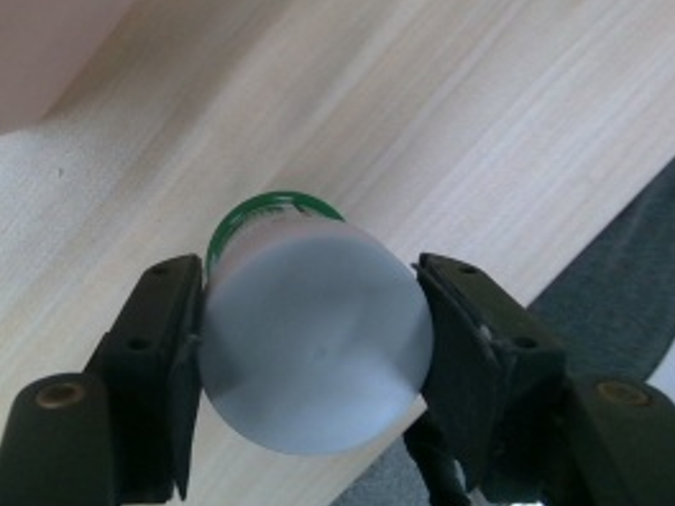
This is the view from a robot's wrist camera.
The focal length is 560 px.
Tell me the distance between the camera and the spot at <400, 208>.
About 201 mm.

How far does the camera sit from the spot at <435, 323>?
About 95 mm.

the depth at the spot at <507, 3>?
About 191 mm.

